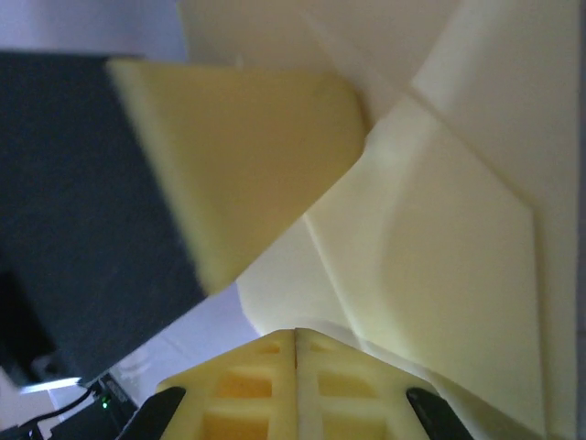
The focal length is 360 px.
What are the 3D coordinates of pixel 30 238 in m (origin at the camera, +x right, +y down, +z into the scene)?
(-0.039, 0.003, 0.053)

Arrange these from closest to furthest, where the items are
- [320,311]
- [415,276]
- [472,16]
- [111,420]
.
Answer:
[472,16] → [415,276] → [320,311] → [111,420]

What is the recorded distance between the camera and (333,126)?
0.07m

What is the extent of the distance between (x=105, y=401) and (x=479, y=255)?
43.9cm

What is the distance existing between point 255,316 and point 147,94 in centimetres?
9.9

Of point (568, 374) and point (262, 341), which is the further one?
point (262, 341)

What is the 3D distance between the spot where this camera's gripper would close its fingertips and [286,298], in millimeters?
22

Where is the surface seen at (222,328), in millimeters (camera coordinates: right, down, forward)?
(-30, 47, 155)

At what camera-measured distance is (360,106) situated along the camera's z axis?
0.07 metres

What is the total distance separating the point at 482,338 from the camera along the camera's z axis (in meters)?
0.07

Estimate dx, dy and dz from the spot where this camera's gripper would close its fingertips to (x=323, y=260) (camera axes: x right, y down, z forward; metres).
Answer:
(0.007, -0.023, 0.002)

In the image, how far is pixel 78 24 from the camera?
15.8 cm

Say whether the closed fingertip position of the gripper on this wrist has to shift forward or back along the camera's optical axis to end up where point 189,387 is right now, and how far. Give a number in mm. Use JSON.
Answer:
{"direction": "back", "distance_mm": 30}

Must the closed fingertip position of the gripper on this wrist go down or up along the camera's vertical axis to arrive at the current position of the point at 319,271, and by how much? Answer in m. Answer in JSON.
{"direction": "up", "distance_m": 0.020}

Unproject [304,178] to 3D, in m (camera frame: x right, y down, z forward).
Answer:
(0.002, -0.007, 0.062)

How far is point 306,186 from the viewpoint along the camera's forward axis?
2.46 inches

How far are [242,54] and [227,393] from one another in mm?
80

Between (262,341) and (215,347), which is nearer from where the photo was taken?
(262,341)

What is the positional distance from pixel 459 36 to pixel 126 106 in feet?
0.17

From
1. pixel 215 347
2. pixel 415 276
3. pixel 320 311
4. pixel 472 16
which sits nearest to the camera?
pixel 472 16

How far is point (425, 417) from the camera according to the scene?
5.6 centimetres

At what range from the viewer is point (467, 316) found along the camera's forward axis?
71 millimetres

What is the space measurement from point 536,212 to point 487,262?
1.3cm

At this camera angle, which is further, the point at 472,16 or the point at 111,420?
the point at 111,420

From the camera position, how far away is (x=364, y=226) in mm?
82

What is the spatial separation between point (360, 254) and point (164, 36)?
0.09 m

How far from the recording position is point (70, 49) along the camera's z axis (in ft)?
0.57
